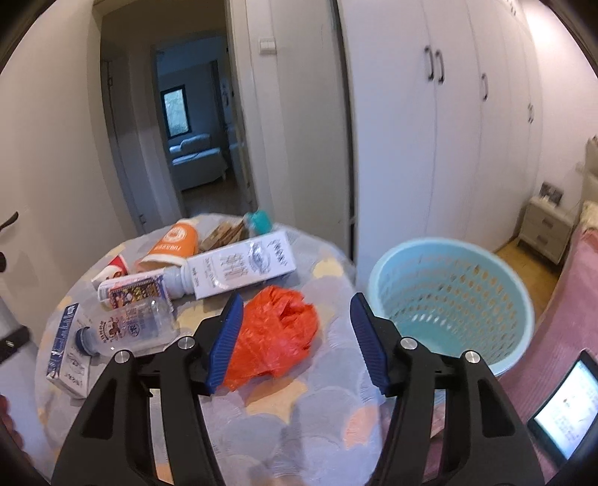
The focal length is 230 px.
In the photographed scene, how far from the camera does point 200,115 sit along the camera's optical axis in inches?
165.52

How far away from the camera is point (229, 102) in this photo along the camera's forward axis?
2.207 m

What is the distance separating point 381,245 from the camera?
2.445 feet

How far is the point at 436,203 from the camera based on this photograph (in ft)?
2.539

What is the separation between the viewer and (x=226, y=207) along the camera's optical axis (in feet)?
8.707

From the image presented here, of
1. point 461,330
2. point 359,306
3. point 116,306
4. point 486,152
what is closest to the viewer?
point 359,306

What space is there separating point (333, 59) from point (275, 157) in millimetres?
652

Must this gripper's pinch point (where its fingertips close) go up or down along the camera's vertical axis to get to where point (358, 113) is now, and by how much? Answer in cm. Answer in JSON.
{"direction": "up", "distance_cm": 35.9}

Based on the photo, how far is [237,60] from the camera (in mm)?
768

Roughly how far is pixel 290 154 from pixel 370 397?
1.055 m

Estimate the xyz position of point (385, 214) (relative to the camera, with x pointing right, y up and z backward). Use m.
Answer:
(0.273, 0.089, -0.687)

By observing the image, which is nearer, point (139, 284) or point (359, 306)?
point (359, 306)

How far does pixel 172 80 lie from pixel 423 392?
5680mm

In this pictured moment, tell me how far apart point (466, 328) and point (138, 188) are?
8.516 feet

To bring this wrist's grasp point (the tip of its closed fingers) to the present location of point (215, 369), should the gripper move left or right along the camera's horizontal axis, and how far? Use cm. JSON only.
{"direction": "left", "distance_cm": 3.1}

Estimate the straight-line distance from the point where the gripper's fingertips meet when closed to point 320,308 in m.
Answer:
0.135

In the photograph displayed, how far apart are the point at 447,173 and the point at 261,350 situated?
89.2 cm

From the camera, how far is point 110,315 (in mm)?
195

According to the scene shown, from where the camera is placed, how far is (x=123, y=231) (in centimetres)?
98.5

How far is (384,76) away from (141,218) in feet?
8.120

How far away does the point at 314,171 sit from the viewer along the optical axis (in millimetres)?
832

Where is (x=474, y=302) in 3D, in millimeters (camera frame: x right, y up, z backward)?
(332, -112, -331)

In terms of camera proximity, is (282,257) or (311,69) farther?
(311,69)

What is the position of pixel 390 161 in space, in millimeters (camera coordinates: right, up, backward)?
(262, 234, -600)

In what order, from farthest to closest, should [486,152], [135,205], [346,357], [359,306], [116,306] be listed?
[135,205] > [486,152] > [116,306] > [346,357] > [359,306]

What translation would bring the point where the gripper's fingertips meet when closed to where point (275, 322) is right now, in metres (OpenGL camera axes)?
(-0.021, -0.030, -0.056)

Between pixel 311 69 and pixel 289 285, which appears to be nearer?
pixel 289 285
